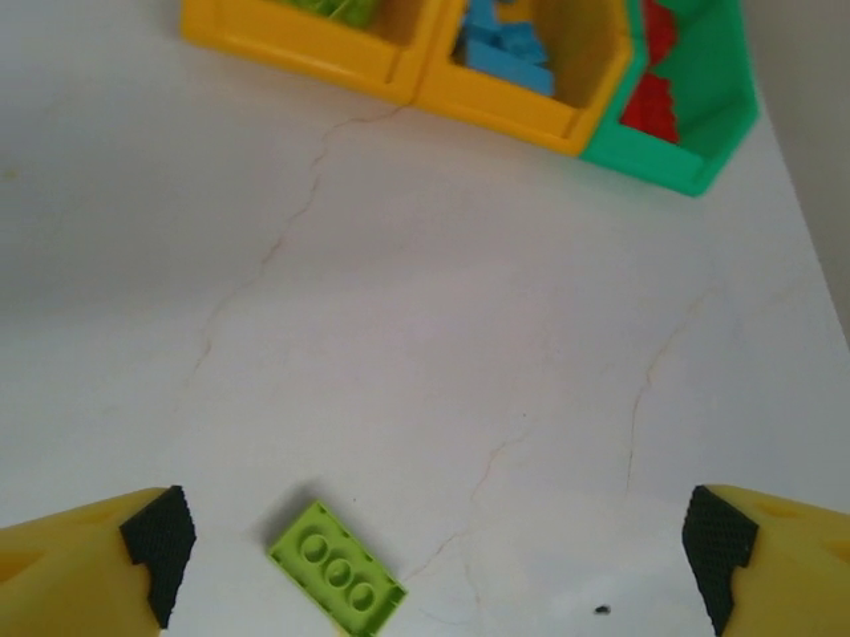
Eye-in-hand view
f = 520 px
**need to line up on the small green brick at (x=316, y=551), how much each way
Use inches.**
Approximately 2.0 in to the left and 5.0 in down.

**What forward advance puts the fingertips level with the small green brick at (x=316, y=551)? Use inches.**
Estimated 3.8 in.

